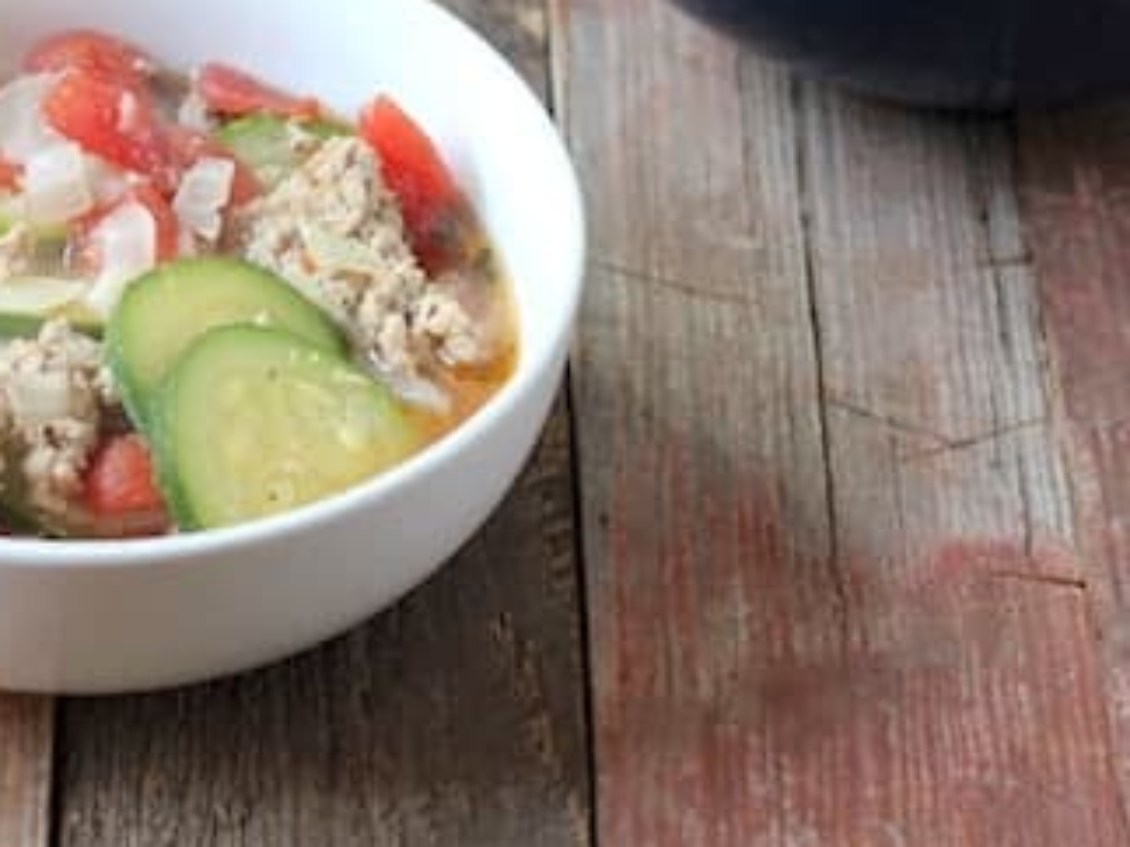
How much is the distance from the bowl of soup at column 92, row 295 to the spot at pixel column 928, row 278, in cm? 15.5 cm.
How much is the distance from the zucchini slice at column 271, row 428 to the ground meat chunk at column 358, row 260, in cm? 4.9 cm.
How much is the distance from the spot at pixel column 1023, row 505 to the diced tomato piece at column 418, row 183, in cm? 11.1 cm.
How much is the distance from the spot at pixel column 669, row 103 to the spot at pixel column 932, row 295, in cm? 6.8 cm.
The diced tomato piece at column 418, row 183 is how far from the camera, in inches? 32.7 in.
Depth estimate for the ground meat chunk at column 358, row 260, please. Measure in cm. 80.4 cm.
